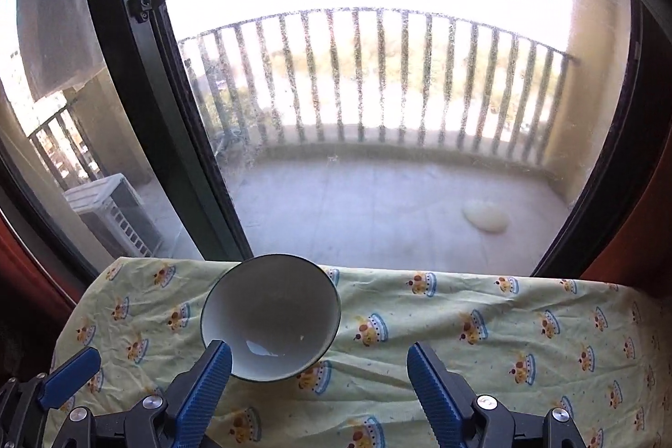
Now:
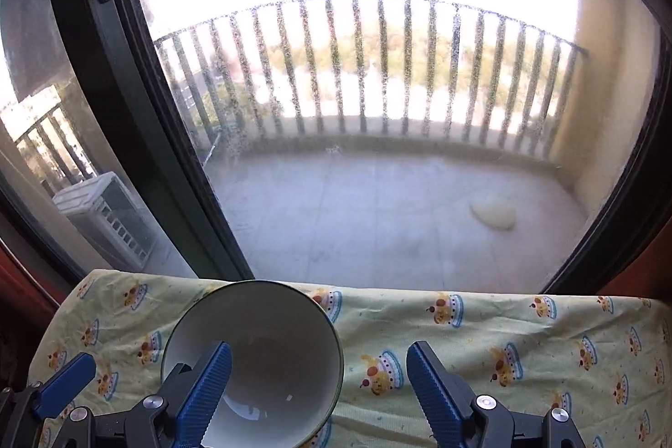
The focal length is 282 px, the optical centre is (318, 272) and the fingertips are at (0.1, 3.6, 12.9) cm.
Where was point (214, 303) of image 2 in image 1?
[241, 276]
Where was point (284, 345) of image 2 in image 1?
[297, 304]
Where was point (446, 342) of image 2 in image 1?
[422, 307]
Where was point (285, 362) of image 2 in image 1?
[297, 316]
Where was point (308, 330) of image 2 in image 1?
[316, 289]
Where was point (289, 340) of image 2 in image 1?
[301, 299]
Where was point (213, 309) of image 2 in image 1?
[240, 280]
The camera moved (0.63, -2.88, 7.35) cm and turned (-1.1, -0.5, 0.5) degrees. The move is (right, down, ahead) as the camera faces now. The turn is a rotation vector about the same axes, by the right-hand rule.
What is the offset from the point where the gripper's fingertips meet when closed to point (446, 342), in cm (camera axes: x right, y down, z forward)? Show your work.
Same point in image 1: (422, 307)
Lens distortion: too large to triangulate
Depth ≈ 22.6 cm
Right of the camera ≈ 11.3 cm
Down from the camera ≈ 6.2 cm
Offset = (right, down, depth) - fingertips = (11.3, 6.2, 22.6) - (0.1, 3.6, 12.9) = (11.2, 2.6, 9.7) cm
Between the fingers? no
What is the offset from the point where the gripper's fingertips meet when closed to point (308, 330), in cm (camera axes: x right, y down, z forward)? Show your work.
Same point in image 1: (316, 289)
Lens distortion: small
Without the rotation = (316, 289) rotated by (1.1, 0.5, -0.5) degrees = (319, 284)
Parallax in y = 284 - 330 = -46 px
Pixels from centre = 284 - 272 = 12 px
Depth = (focal length * move down - pixels from centre * move ahead) / parallax = (282 * (-2.88) - 12 * 7.35) / (-46) = (-812.16 - 88.2) / (-46) = -900.36 / (-46) = 19.6 cm
Right of the camera = (x - centre x) * depth / focal length = (308 - 318) * 19.6 / 282 = -0.7 cm
Down from the camera = (y - centre y) * depth / focal length = (330 - 272) * 19.6 / 282 = 4.0 cm
Offset = (right, down, depth) - fingertips = (-0.7, 4.0, 19.6) - (0.1, 3.6, 12.9) = (-0.8, 0.4, 6.7) cm
Between the fingers? no
